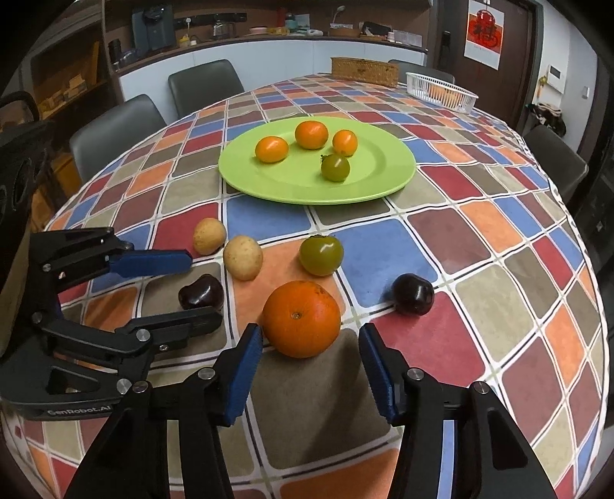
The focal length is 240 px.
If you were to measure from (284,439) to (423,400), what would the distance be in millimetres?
78

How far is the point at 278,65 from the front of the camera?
3.811 feet

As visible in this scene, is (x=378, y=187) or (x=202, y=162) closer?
(x=378, y=187)

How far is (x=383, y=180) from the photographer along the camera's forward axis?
0.20 m

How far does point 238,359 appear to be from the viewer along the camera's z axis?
3.39 inches

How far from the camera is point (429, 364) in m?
0.12

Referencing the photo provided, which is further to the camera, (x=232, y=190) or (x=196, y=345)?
(x=232, y=190)

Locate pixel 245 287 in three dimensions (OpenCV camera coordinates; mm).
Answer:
(-44, 15, 155)

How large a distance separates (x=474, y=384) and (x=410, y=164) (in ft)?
0.73

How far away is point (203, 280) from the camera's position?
135mm

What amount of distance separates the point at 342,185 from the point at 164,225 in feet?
0.58

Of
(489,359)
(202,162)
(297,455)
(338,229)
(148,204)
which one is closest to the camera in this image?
(297,455)

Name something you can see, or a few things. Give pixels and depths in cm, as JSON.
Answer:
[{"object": "large orange", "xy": [301, 318], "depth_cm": 10.8}]

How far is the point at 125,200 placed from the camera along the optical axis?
0.24 metres

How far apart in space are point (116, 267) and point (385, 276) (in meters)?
0.18

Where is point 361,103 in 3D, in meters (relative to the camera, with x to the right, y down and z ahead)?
(0.118, -0.374, 0.447)

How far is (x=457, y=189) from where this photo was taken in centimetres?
23.1

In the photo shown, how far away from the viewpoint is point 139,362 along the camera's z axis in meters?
0.08
